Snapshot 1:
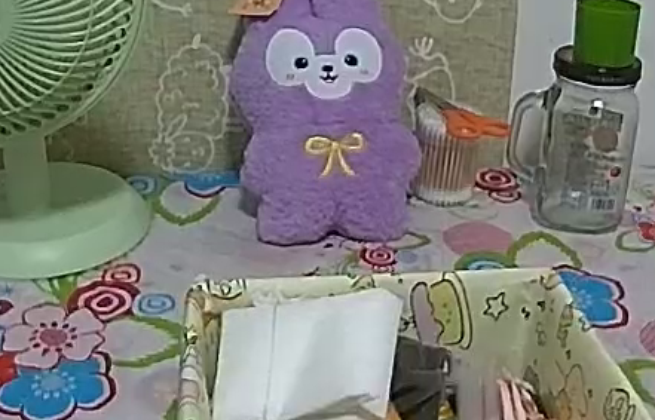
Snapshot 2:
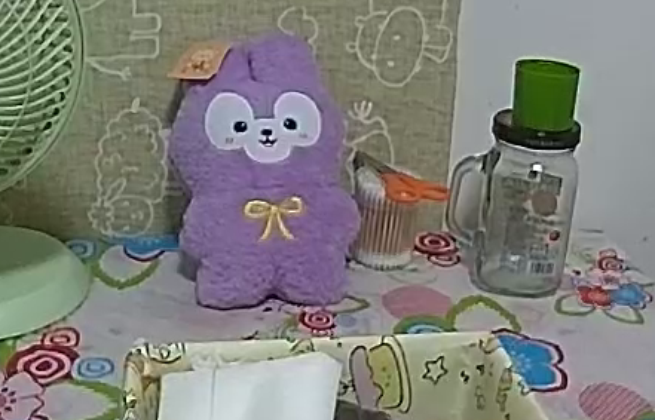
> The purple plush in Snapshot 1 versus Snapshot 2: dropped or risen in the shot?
risen
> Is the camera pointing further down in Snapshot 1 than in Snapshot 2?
yes
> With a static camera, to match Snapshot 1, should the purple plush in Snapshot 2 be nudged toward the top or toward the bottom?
toward the top
